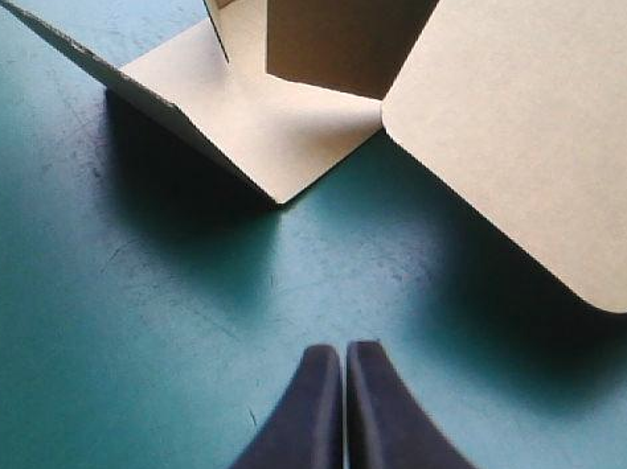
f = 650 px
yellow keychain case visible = no
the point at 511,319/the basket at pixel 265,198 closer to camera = not found
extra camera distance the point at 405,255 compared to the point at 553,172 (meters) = 0.070
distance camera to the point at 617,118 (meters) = 0.243
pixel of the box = 314,15
